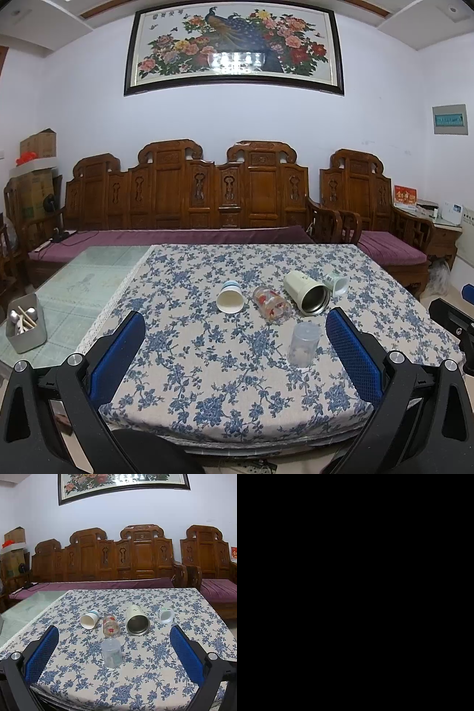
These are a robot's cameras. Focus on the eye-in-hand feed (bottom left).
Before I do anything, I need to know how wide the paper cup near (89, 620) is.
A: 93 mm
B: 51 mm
A: 93 mm
